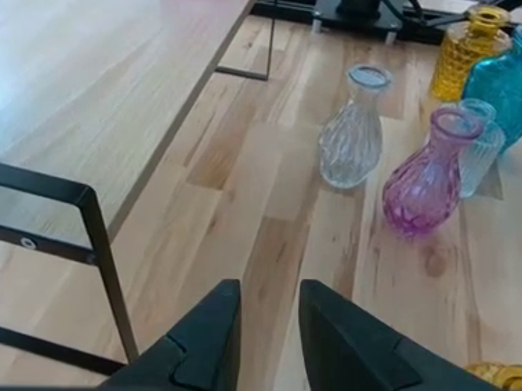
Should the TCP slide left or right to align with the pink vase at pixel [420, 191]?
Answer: right
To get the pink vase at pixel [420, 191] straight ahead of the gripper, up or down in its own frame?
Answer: down
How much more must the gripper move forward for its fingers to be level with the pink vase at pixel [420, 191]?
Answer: 10.1 inches
